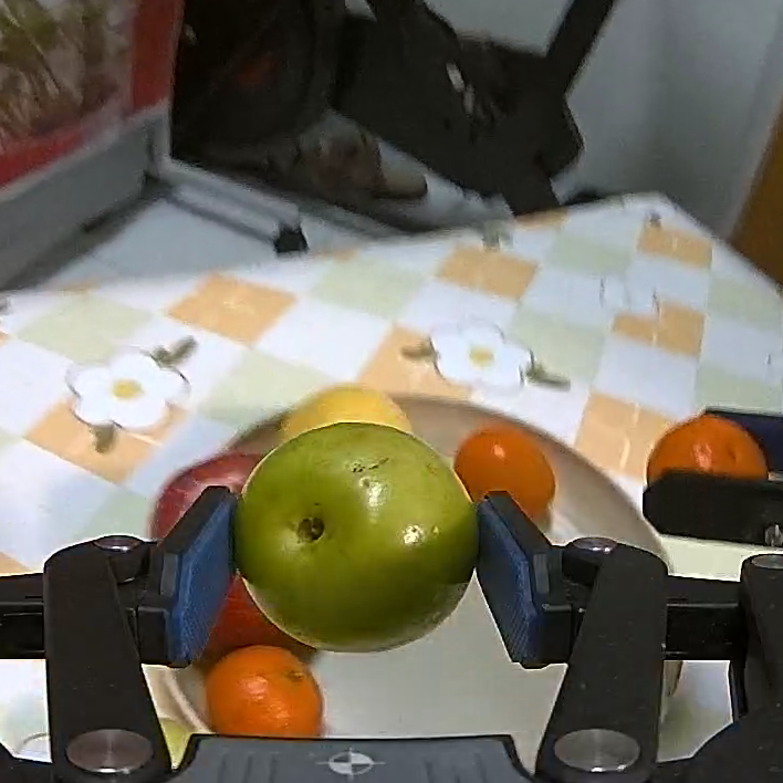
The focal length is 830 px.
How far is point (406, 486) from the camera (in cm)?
13.3
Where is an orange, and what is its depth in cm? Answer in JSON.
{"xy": [264, 691], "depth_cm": 22.4}
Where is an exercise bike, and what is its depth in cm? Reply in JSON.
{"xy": [418, 13], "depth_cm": 97.7}
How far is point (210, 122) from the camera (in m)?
1.395
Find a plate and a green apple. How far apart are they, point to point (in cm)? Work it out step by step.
Plate: at (603, 505), depth ≈ 32.1 cm
Green apple: at (357, 535), depth ≈ 12.9 cm
Gap across the image ≈ 11.0 cm
Depth gap = 32.1 − 12.9 = 19.2 cm
Straight-line distance = √(gap across the image² + depth gap²) = √(11.0² + 19.2²) = 22.1 cm
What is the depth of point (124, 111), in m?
1.191
